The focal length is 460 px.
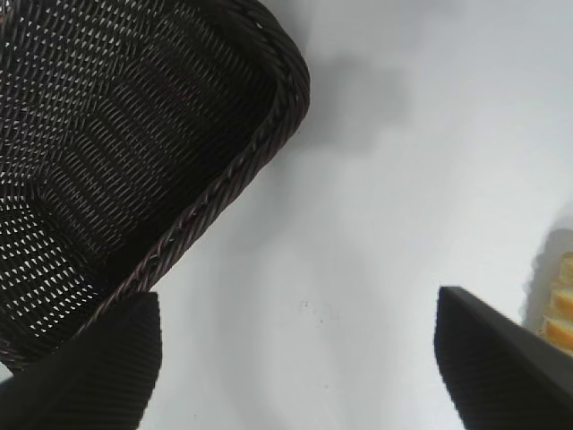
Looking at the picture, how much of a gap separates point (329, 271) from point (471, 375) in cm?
21.9

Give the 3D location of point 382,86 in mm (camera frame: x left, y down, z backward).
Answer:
(-61, -78, -301)

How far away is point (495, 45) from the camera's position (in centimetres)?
28.0

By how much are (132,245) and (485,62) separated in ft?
0.915

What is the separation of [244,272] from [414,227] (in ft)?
0.408

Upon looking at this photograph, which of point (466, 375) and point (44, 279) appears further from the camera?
point (44, 279)

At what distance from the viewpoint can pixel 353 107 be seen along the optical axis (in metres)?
0.307

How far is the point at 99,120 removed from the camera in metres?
0.363

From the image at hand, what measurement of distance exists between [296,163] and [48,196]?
0.680ft

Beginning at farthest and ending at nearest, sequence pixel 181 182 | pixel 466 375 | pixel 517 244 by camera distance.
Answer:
pixel 181 182 > pixel 517 244 > pixel 466 375

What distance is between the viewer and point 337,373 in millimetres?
316

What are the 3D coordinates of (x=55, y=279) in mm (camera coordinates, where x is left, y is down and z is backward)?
(175, 56, -348)

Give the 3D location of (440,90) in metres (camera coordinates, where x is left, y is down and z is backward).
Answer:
(-0.094, -0.072, -0.290)

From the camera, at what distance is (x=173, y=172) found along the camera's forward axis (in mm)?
346

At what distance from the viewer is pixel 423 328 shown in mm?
298

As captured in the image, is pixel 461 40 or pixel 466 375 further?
pixel 461 40

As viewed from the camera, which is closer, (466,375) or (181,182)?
(466,375)

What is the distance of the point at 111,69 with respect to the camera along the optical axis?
0.347 metres

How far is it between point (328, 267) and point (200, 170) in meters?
0.117

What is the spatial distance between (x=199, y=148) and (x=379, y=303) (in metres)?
0.168

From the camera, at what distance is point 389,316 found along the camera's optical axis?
30.4cm

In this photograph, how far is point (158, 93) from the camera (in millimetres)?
347

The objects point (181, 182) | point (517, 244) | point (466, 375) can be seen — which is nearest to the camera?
point (466, 375)
